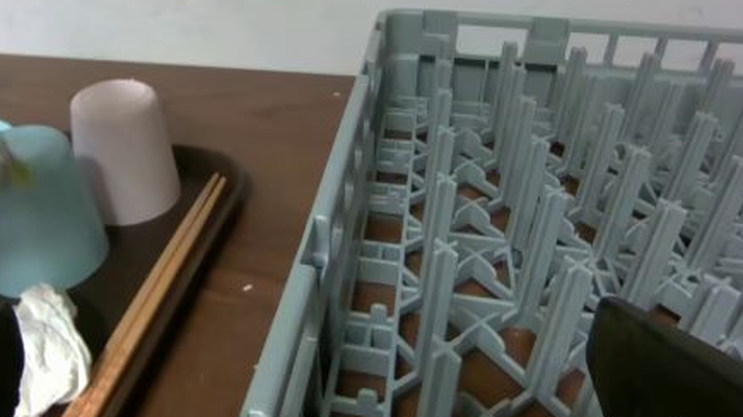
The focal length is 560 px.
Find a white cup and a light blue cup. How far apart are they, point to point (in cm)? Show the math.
White cup: pixel (117, 120), depth ~ 35.4 cm
Light blue cup: pixel (41, 240), depth ~ 31.2 cm
Gap across the image ~ 7.5 cm
Depth gap = 35.4 - 31.2 = 4.2 cm
Total distance = sqrt(gap across the image**2 + depth gap**2) = sqrt(7.5**2 + 4.2**2) = 8.6 cm
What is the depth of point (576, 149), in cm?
45.3
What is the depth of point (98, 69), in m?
0.638
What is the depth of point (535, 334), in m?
0.295
